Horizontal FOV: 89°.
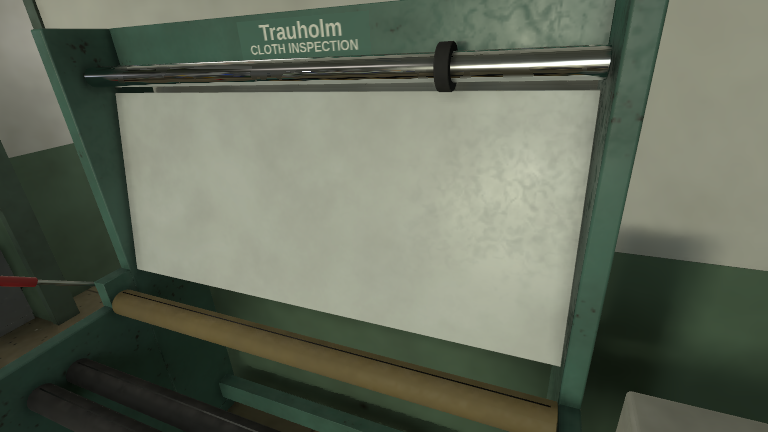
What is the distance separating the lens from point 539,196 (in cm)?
85.5

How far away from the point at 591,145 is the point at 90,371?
1.550 m

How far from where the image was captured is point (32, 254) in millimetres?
2495

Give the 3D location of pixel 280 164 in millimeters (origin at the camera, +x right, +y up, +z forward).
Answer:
(-292, 145, 1099)

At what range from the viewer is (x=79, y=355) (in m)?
1.286

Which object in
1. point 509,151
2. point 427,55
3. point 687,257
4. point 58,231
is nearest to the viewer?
point 427,55

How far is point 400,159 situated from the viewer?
37.82 inches

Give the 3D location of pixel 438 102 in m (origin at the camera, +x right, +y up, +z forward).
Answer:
(0.125, 0.261, 0.898)

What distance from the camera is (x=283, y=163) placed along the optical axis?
3.592 ft

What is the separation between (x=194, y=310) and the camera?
1263 millimetres

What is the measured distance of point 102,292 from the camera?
135.6 centimetres

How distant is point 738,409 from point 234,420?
142.4 cm

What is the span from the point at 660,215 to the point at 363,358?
85.4 centimetres

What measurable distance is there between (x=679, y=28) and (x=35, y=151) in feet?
11.585

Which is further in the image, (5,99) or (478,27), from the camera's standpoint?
(5,99)

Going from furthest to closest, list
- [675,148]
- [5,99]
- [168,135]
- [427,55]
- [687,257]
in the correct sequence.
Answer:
[5,99] > [168,135] > [687,257] > [675,148] > [427,55]

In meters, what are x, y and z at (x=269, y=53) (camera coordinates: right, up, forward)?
(-0.315, 0.447, 1.074)

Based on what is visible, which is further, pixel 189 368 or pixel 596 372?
pixel 189 368

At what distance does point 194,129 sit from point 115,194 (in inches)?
16.35

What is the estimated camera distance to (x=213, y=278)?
1.293 m

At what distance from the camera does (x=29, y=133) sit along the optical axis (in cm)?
262.7

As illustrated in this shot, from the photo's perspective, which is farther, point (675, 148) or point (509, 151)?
point (675, 148)

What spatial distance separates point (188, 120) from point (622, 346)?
1.492m
